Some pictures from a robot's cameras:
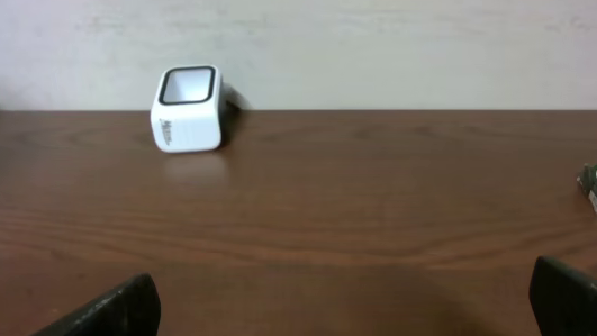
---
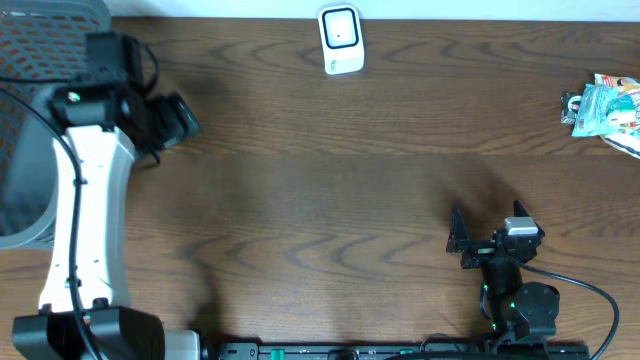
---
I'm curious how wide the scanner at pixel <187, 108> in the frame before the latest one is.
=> 9.1cm
